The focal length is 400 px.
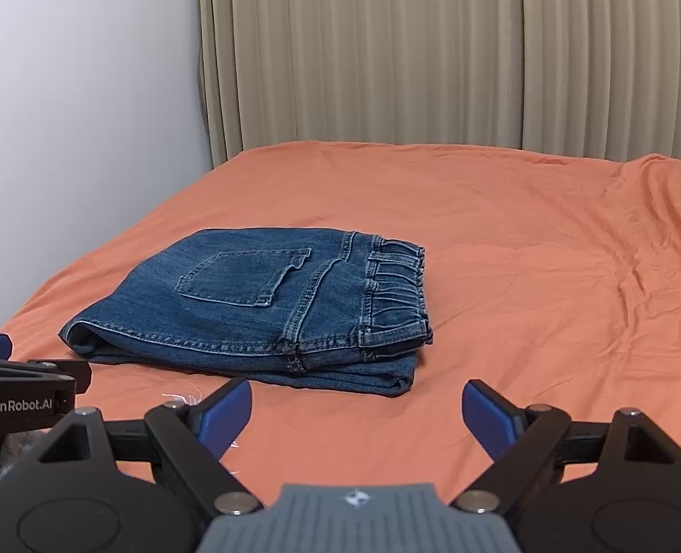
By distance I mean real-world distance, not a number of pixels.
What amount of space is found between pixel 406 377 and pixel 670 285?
1.201ft

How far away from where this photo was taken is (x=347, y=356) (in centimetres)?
27.4

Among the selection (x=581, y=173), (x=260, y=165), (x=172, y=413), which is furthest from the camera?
(x=260, y=165)

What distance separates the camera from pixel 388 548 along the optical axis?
47 mm

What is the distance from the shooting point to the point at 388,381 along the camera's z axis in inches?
10.56

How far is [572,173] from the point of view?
30.70 inches

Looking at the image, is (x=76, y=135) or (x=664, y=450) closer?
(x=664, y=450)

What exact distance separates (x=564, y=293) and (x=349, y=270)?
0.22 meters

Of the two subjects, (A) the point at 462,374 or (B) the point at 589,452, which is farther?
(A) the point at 462,374

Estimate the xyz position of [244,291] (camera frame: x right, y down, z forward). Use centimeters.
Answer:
(-8.0, 1.2, 33.8)

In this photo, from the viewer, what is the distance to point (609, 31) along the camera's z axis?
1018mm

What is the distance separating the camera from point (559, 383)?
27.0 centimetres

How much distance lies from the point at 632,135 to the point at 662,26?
1.550 ft

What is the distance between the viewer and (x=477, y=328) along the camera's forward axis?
1.100ft

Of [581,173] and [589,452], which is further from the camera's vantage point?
[581,173]

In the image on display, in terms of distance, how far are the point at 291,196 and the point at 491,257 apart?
0.42 metres

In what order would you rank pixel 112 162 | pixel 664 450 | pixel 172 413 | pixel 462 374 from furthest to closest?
pixel 112 162, pixel 462 374, pixel 172 413, pixel 664 450

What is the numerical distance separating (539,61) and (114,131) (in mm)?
1467

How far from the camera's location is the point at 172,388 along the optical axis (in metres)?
0.29

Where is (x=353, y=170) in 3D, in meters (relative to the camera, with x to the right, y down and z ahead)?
(0.026, -0.229, 0.877)

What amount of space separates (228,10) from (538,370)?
1789mm

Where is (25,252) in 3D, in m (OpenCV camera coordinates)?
(-0.840, -0.071, 0.860)

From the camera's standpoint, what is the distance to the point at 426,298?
391 mm
